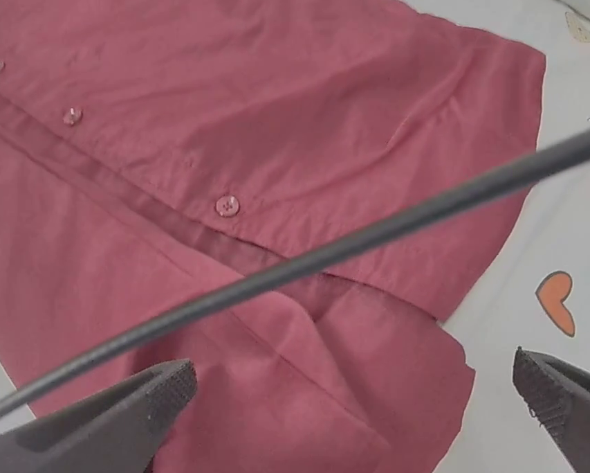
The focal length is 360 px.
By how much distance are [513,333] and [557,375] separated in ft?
0.41

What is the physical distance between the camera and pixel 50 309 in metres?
0.15

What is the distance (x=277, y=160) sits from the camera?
0.625 ft

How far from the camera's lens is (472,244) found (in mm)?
166

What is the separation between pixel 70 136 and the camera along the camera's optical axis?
0.18m

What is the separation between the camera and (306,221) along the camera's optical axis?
174 millimetres

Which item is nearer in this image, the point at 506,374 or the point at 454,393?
the point at 454,393

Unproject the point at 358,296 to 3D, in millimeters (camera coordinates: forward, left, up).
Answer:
(156, -27, -26)

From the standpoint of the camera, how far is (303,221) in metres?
0.17

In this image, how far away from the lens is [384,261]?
0.16m

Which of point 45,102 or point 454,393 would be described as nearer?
point 454,393

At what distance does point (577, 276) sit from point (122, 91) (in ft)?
1.03

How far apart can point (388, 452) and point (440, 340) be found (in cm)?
5.4

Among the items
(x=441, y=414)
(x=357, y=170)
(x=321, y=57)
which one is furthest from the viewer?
(x=321, y=57)

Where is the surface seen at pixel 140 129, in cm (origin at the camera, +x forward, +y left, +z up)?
(18.9, 8.7, 5.6)

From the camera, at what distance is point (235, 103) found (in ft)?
0.65

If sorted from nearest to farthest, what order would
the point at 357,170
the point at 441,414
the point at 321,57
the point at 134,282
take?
the point at 441,414, the point at 134,282, the point at 357,170, the point at 321,57

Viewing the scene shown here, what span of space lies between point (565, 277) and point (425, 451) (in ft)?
0.47

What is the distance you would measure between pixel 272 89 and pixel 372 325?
144mm

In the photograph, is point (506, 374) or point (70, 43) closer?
point (506, 374)

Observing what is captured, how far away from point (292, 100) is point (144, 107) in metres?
0.09

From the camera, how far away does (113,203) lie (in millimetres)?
176

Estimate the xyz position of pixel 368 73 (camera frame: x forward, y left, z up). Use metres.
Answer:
(0.214, -0.046, 0.105)
